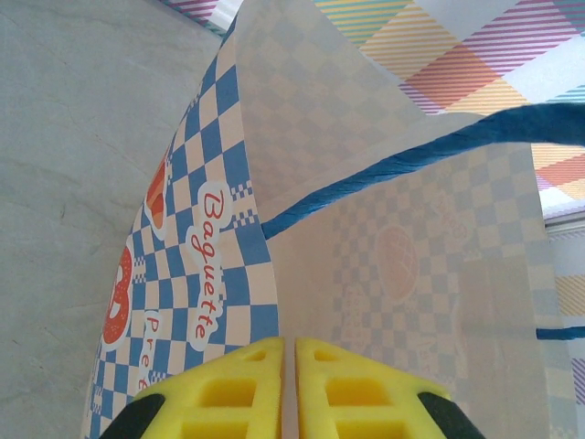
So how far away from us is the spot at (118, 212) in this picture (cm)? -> 33.6 centimetres from the camera.
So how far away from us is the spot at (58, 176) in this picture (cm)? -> 31.6 centimetres from the camera.
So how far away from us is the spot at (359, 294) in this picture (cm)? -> 27.4 centimetres from the camera.
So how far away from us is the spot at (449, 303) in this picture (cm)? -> 20.7 centimetres from the camera.
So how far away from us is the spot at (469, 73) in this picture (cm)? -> 47.6 centimetres from the camera.
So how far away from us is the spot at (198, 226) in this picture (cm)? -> 11.8 centimetres from the camera.
